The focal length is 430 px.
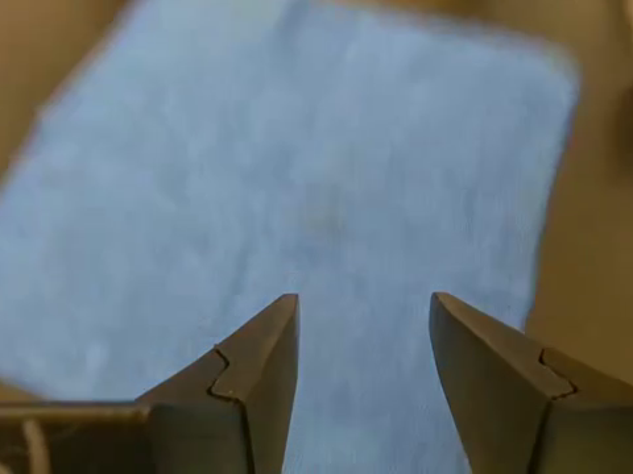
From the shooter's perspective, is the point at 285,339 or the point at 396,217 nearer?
the point at 285,339

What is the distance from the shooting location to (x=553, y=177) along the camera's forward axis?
0.711 ft

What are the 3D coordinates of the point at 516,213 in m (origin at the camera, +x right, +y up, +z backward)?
(0.101, 0.012, -0.212)

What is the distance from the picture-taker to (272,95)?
24.8 cm

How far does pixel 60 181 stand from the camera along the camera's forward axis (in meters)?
0.241

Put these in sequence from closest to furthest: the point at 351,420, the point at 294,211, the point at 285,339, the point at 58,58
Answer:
the point at 285,339 → the point at 351,420 → the point at 294,211 → the point at 58,58

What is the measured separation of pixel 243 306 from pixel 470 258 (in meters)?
0.112

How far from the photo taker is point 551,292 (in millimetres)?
197

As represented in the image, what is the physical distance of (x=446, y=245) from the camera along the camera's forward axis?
208mm

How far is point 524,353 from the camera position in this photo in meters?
0.071

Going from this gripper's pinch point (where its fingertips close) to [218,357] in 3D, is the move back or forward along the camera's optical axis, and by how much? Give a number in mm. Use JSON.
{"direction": "back", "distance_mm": 37}

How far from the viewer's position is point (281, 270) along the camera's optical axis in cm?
21.1

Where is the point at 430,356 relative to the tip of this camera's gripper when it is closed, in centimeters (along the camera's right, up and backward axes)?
(3.9, -3.4, -8.2)

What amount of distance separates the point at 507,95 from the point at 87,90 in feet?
0.813

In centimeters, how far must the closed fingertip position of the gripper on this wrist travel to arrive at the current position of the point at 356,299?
9.5

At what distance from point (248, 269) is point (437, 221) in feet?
0.319

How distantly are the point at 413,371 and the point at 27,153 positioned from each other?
24.7cm

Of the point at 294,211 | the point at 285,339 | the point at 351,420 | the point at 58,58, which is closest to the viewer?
the point at 285,339

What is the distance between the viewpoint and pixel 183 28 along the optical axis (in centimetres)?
27.2

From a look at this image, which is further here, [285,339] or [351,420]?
[351,420]

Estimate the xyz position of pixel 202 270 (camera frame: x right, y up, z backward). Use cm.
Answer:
(-5.7, -1.7, -21.4)

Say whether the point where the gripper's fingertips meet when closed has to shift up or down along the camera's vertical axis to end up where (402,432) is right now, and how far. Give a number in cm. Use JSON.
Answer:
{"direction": "down", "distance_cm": 6.4}

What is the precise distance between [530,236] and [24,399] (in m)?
0.254

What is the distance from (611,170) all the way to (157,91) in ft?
0.840

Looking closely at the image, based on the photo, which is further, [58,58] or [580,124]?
[58,58]

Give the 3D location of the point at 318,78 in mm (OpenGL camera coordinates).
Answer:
(1, 93, -250)

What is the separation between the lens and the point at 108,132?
0.819 ft
